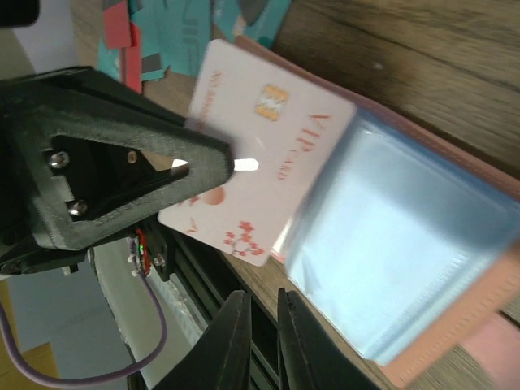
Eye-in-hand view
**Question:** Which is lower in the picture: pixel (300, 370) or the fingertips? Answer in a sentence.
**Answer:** Pixel (300, 370) is lower in the picture.

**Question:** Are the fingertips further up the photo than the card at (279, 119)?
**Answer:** No.

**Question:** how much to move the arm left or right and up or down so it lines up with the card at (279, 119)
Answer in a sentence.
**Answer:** You'd go 0 inches right and 2 inches up.

